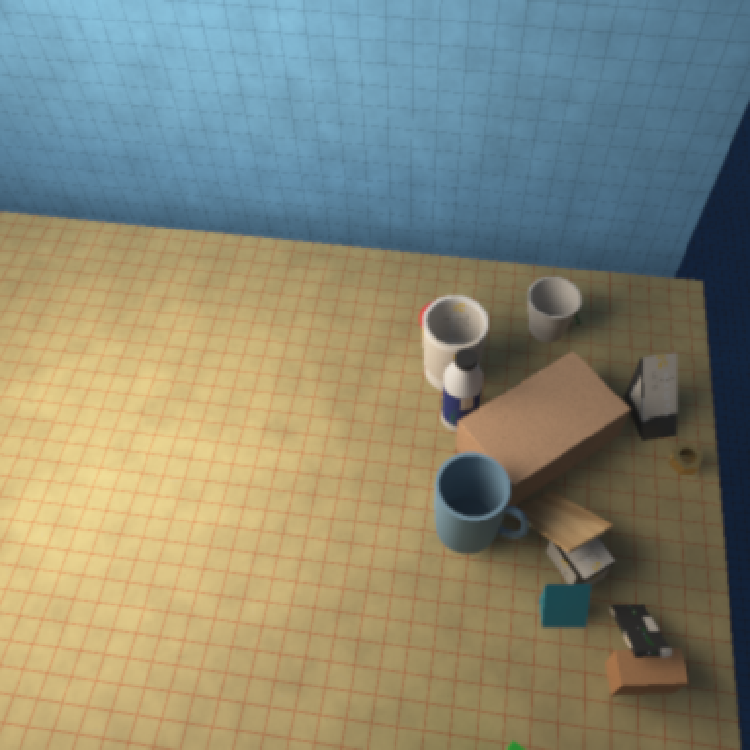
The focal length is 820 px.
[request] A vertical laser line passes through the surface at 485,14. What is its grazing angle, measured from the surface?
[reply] ~0 degrees.
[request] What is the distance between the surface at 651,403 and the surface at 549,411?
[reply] ~159 millimeters.
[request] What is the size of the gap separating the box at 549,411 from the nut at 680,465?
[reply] ~77 millimeters.
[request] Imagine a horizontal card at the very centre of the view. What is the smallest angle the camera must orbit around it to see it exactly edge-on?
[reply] ~57 degrees.
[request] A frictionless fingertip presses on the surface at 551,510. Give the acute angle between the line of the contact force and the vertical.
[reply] ~42 degrees.
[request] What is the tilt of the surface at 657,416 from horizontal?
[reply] ~53 degrees.
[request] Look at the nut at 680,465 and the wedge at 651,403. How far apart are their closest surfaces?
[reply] ~23 millimeters.
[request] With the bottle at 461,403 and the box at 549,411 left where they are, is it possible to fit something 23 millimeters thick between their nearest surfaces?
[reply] No.
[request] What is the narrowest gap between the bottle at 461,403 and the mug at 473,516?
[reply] ~99 millimeters.
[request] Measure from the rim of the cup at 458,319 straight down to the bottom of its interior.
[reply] ~119 millimeters.
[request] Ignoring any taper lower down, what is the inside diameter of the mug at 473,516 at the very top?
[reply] ~84 millimeters.
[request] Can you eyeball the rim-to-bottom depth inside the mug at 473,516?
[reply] ~117 millimeters.
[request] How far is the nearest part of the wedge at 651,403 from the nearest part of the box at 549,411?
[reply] ~30 millimeters.
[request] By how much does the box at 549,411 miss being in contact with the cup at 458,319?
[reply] ~68 millimeters.
